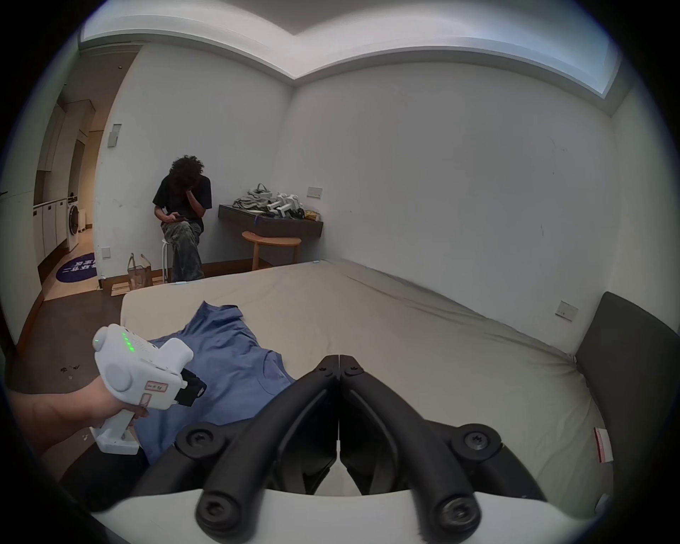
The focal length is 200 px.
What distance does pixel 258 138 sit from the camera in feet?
5.83

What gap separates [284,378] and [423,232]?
120.0cm

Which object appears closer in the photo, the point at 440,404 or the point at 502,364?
the point at 440,404

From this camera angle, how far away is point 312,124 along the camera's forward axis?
1669 mm

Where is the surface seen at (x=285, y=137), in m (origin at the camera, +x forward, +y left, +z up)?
(1.913, 0.620, 1.546)

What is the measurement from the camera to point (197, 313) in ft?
1.75

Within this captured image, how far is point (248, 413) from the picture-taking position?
12.57 inches

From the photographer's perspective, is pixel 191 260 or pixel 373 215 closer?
pixel 191 260

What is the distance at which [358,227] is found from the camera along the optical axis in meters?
1.55

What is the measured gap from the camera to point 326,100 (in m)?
1.53

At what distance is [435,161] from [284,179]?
5.095 ft

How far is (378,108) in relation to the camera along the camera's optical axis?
4.160 ft

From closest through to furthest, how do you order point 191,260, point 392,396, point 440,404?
point 392,396 < point 440,404 < point 191,260

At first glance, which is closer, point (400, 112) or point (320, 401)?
point (320, 401)

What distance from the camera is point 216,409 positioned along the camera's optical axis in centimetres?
29.9

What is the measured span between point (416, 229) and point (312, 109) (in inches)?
65.51

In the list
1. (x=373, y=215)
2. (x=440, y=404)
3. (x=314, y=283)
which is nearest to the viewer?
(x=440, y=404)

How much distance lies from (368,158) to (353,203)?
1.257ft

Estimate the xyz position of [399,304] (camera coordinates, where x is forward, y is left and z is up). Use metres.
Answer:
(1.015, -0.312, -0.168)

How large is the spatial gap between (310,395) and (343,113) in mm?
2040

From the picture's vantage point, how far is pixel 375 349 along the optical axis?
0.63 m

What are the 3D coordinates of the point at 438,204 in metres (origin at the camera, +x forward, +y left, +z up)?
(1.165, -0.646, 0.445)

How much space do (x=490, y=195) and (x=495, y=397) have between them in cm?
111.0
